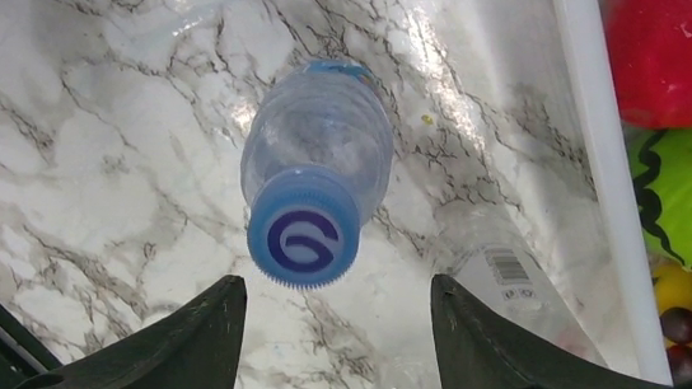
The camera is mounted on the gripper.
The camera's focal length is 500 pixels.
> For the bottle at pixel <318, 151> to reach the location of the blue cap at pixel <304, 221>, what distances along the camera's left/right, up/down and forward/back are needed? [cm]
Left: 0.1 centimetres, down: 2.3 centimetres and back: 3.3 centimetres.
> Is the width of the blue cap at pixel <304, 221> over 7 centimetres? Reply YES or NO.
NO.
